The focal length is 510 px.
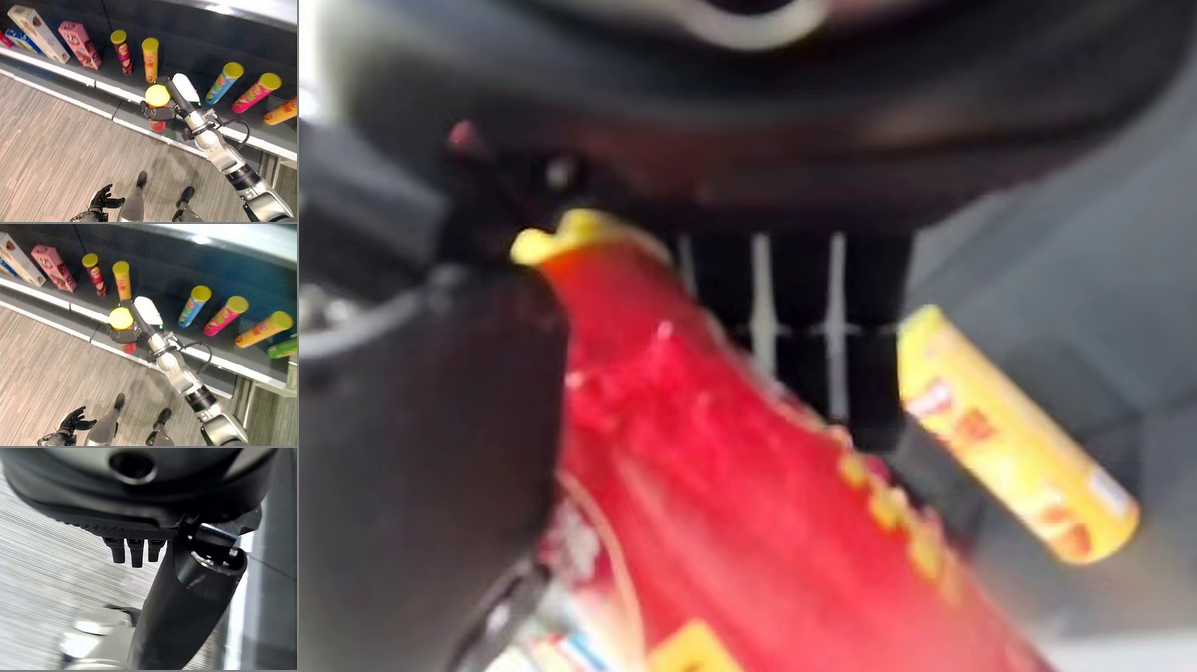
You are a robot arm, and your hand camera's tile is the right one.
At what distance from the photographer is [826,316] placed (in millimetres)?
123

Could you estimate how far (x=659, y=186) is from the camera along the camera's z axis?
74 mm

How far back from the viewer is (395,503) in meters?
0.07

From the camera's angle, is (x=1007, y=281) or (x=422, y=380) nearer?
(x=422, y=380)

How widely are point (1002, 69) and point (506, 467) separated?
8.2cm

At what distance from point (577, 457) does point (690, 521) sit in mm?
22

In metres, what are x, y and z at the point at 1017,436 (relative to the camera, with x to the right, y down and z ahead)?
(0.183, 0.069, 0.338)

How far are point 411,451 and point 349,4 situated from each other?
0.05 meters

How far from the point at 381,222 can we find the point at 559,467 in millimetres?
44

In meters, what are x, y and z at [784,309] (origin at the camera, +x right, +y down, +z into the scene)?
(0.009, -0.006, 0.121)

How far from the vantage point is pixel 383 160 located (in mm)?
66

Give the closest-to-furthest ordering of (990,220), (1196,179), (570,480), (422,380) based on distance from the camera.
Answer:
(422,380) → (570,480) → (1196,179) → (990,220)

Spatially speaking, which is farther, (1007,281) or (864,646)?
(1007,281)

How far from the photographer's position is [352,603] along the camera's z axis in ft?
0.23

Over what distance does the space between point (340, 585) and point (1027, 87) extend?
10.0 centimetres

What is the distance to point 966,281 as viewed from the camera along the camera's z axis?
46.1cm

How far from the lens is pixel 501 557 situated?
3.25 inches

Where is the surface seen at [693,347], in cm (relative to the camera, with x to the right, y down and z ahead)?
(-1.0, 0.2, 9.5)

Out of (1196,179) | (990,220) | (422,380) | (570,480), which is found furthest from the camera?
(990,220)

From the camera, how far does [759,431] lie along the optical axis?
0.305 feet

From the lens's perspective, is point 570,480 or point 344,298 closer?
point 344,298

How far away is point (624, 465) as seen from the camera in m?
0.09

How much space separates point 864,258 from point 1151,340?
0.39 m
